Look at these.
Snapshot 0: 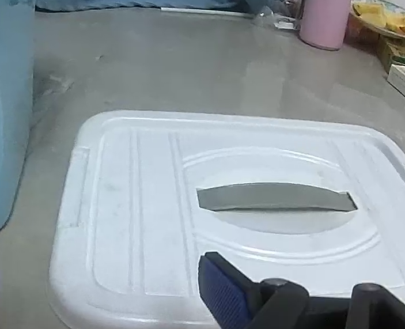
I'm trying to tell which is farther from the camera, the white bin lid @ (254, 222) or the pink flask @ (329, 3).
That's the pink flask.
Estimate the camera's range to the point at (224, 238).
Roughly 282 mm from the viewpoint.
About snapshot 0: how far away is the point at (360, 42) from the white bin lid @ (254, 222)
Just about 597 mm.
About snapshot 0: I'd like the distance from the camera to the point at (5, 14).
Roughly 195 mm from the viewpoint.
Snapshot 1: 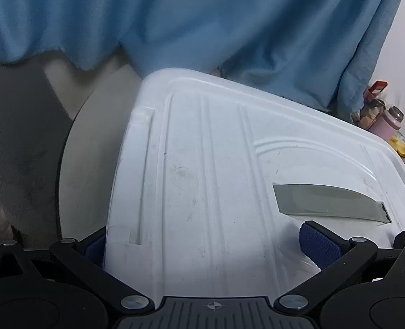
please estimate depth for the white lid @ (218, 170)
161 mm, roughly.
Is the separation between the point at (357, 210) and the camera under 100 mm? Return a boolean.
false
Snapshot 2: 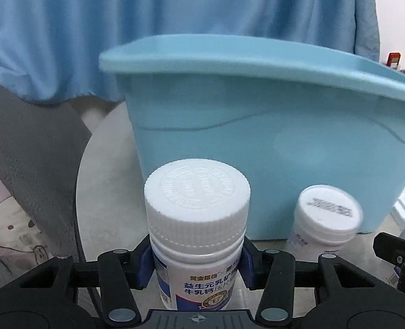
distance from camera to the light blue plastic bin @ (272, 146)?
Somewhere near 178 mm.
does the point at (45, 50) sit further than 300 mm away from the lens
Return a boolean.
true
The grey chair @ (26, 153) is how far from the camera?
About 544 mm.
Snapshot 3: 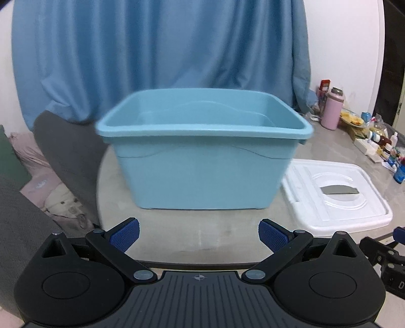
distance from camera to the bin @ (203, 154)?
It's about 257 mm away.
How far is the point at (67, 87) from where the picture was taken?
Estimated at 638 mm.
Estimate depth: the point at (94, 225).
It's 834 mm away.
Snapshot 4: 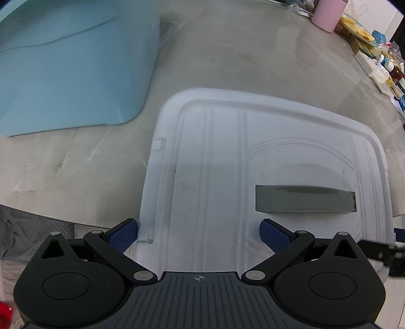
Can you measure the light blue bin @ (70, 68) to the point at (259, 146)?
The distance is about 169 mm.
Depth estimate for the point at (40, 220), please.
It's about 150 mm away.
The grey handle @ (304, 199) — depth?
The grey handle @ (304, 199) sits about 145 mm away.
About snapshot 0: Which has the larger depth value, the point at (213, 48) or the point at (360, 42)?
The point at (360, 42) is the farther one.
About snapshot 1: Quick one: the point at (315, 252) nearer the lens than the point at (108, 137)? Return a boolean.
true
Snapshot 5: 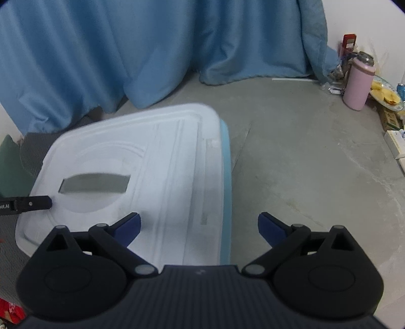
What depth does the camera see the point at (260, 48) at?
I'd say 526 mm.
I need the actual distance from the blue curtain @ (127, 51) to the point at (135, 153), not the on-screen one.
Just about 547 mm.
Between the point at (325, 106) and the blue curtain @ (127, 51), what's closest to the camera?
The point at (325, 106), by the look of it.
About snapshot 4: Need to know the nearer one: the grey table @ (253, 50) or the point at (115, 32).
That would be the point at (115, 32).
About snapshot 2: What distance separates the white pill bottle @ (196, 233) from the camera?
Somewhere near 94 mm.
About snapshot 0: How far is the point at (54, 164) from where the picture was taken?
335 mm from the camera.
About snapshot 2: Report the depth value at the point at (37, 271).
Close to 74 mm.
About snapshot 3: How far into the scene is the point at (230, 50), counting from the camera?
672 mm or so.
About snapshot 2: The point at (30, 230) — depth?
Estimated at 709 mm.
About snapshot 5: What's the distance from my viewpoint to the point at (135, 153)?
It's roughly 205 mm from the lens.
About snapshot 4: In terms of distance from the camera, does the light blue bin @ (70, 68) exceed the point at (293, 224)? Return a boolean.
false
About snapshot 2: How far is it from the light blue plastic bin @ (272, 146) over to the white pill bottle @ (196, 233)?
I'd say 106 mm.
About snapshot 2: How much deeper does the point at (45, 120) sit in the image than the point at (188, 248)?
542 mm behind.
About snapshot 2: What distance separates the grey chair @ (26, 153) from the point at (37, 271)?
It comes to 609 mm.
